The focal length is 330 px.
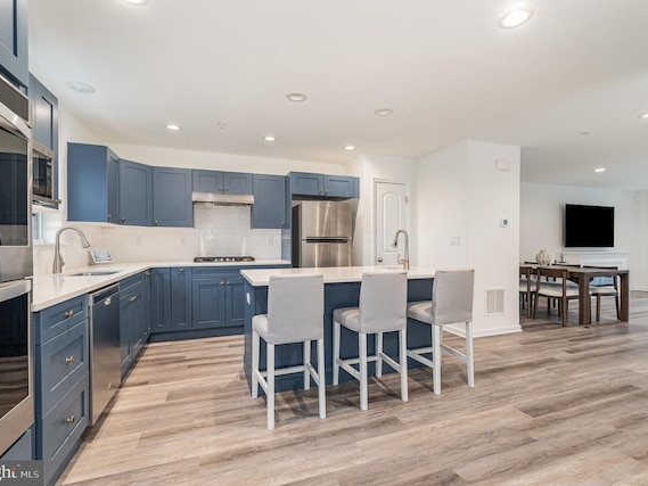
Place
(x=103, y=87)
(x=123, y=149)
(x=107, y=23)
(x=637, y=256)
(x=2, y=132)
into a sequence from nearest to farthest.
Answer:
(x=2, y=132) → (x=107, y=23) → (x=103, y=87) → (x=123, y=149) → (x=637, y=256)

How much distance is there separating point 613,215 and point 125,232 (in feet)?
33.5

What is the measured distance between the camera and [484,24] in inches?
74.7

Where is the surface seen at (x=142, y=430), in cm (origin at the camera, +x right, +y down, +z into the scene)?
(-114, 119, 208)

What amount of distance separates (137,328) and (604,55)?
4.41 meters

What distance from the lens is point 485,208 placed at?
421 centimetres

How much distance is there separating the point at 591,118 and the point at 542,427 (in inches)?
124

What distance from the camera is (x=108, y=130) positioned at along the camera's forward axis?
3.78m

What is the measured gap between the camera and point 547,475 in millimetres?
1653

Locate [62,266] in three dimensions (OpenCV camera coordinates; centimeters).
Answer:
(-219, 20, 276)

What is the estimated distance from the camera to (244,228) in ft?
15.9

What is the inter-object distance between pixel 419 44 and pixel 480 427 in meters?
2.51

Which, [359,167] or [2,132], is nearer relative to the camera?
[2,132]

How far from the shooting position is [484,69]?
7.89ft

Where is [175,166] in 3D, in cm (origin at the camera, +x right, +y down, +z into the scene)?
(-204, -106, 455)

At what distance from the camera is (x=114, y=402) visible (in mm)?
2452

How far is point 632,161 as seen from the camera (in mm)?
5123

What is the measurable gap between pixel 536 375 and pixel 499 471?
1591mm

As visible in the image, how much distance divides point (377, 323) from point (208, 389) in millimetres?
1475

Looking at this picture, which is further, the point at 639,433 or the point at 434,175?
the point at 434,175

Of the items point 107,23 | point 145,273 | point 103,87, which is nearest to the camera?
point 107,23

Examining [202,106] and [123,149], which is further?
[123,149]

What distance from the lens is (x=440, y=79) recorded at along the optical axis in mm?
2551
